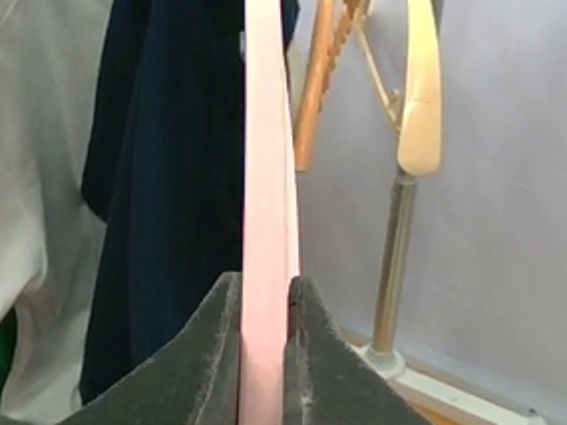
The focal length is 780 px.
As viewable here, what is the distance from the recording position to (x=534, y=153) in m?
0.777

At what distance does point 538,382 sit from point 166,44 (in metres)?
0.593

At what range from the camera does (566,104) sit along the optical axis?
0.744 metres

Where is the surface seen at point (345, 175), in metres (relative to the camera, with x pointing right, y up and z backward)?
(0.074, 0.044, -0.917)

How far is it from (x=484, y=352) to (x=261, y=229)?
31.77 inches

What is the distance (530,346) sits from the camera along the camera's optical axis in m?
0.844

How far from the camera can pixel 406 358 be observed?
92.5cm

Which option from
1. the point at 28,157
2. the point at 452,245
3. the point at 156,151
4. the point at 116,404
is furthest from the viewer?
the point at 452,245

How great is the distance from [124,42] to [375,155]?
1.413ft

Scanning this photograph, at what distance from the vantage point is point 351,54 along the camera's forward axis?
33.99 inches

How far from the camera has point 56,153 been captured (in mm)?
584

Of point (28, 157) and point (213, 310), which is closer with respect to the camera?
point (213, 310)

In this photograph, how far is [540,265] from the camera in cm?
80.9

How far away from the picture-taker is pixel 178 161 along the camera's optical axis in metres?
0.489

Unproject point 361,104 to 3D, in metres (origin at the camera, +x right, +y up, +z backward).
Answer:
(0.089, 0.123, -0.876)

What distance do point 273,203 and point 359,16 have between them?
0.687m

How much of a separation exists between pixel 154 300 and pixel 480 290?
0.472 metres

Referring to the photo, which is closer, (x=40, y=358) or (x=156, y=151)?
(x=156, y=151)

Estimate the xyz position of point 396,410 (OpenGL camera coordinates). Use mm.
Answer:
(12, -22, -85)

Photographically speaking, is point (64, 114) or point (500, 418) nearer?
point (64, 114)

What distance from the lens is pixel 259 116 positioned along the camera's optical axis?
13.3 centimetres

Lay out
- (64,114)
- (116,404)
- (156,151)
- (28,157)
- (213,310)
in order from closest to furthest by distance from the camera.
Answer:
(116,404) → (213,310) → (156,151) → (28,157) → (64,114)

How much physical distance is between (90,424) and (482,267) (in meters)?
0.805
